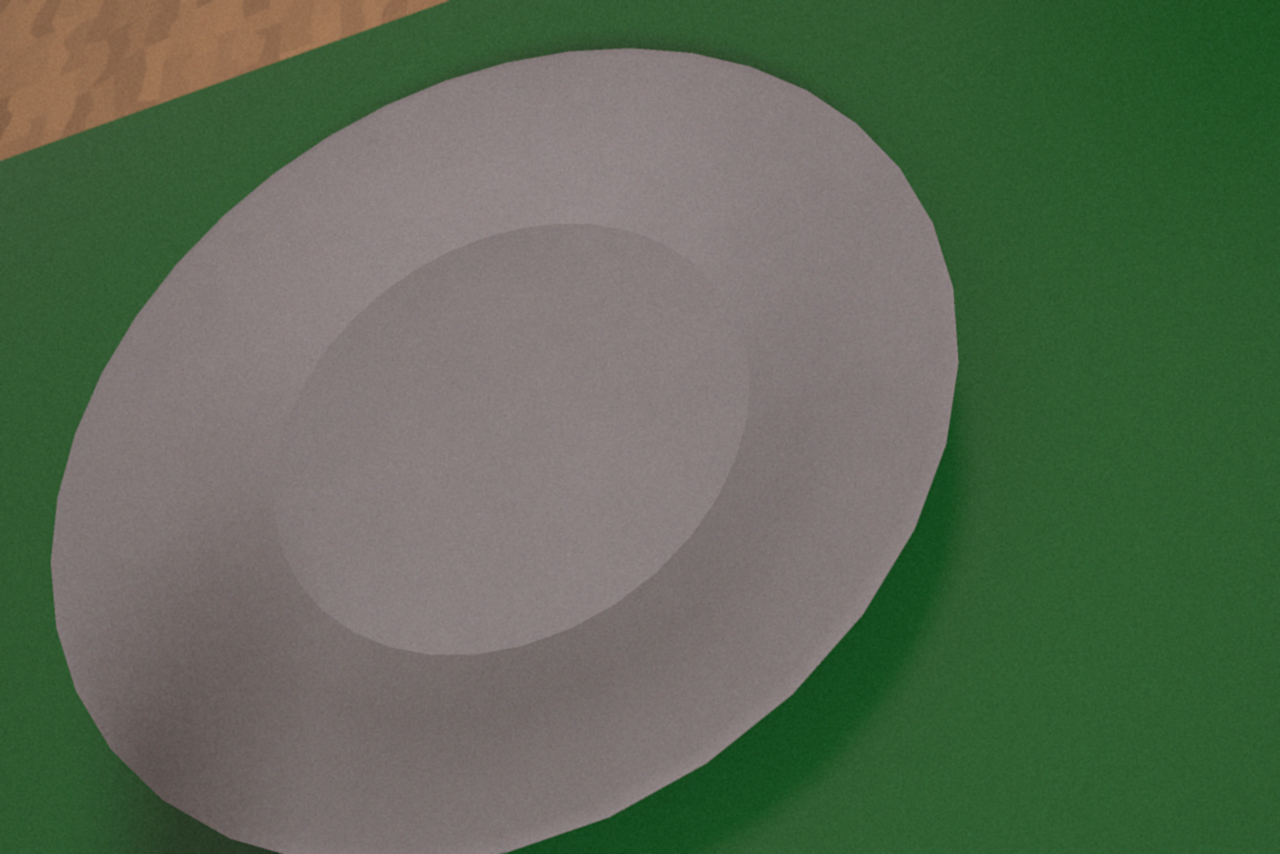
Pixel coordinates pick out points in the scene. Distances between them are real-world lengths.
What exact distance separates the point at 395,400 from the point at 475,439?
2.7 centimetres

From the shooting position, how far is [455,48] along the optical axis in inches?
13.40

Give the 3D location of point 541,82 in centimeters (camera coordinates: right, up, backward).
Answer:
(-2.6, 9.1, -28.5)

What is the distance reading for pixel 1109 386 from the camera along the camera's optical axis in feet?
0.703

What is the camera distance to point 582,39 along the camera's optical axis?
0.324 m

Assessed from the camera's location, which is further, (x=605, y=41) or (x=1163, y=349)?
(x=605, y=41)

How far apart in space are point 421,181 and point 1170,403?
0.191 m

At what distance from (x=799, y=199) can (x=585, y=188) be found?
2.40 inches

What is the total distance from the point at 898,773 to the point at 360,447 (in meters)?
0.142

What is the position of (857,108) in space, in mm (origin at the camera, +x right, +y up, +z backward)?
(56, 82, -276)

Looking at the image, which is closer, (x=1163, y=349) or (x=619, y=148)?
(x=1163, y=349)

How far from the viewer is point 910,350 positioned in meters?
0.208

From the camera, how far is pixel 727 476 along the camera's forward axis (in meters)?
0.223

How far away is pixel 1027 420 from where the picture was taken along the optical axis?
0.706ft

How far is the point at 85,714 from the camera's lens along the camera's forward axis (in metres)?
0.241

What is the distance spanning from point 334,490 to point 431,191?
0.088 meters

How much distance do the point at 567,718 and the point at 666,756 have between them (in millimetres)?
25

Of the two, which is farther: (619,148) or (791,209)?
(619,148)

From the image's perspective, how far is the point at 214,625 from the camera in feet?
0.755

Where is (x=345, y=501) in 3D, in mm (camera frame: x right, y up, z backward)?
(-68, -17, -248)

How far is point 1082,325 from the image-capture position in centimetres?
22.3

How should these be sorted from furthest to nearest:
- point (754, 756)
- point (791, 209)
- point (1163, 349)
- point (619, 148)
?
point (619, 148)
point (791, 209)
point (1163, 349)
point (754, 756)

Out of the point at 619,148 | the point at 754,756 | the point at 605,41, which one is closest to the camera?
the point at 754,756
